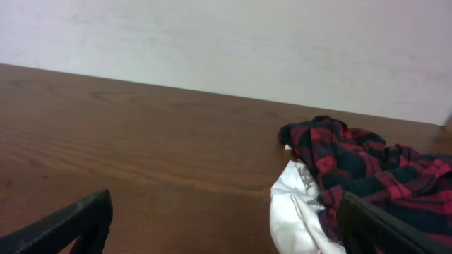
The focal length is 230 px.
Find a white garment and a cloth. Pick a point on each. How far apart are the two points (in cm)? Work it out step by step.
White garment: pixel (299, 236), depth ~ 25.6 cm
Cloth: pixel (400, 179), depth ~ 26.7 cm
Offset across the image ~ 13.8 cm
Depth offset = 26.7 - 25.6 = 1.1 cm
Total distance = sqrt(offset across the image**2 + depth offset**2) = sqrt(13.8**2 + 1.1**2) = 13.8 cm
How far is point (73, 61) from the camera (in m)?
0.61
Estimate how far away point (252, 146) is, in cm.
43.0
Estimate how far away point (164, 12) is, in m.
0.54
